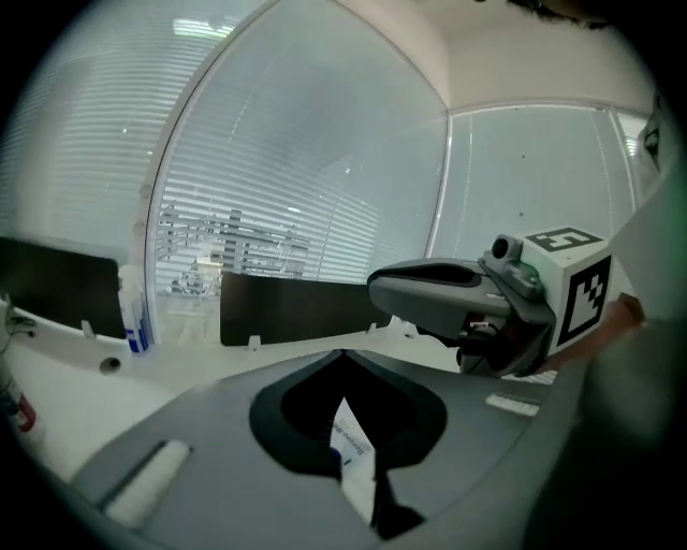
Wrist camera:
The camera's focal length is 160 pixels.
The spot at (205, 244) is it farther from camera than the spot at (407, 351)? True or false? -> false
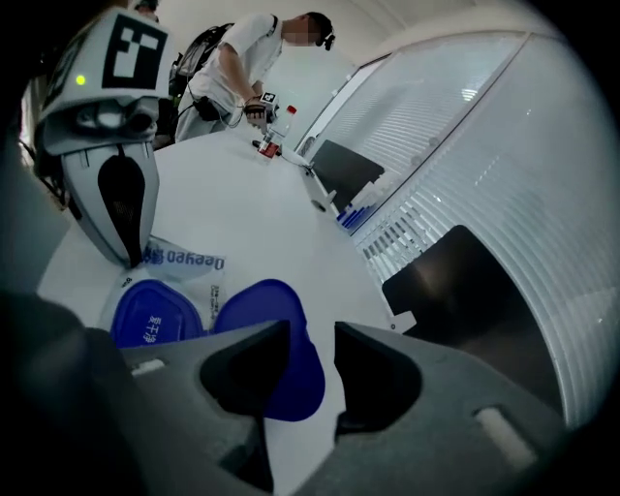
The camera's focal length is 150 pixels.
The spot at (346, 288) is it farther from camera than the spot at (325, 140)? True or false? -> false
